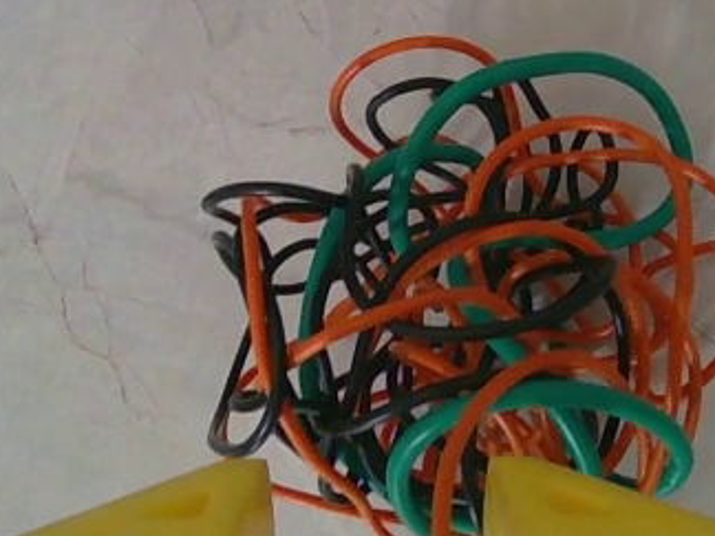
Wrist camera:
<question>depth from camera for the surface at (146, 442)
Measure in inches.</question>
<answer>About 7.5 in</answer>
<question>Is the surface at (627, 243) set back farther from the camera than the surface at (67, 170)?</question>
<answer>No</answer>
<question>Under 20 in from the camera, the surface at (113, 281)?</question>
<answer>Yes</answer>
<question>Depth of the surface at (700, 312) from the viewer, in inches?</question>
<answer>About 5.5 in</answer>
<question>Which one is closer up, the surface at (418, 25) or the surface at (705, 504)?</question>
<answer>The surface at (705, 504)</answer>
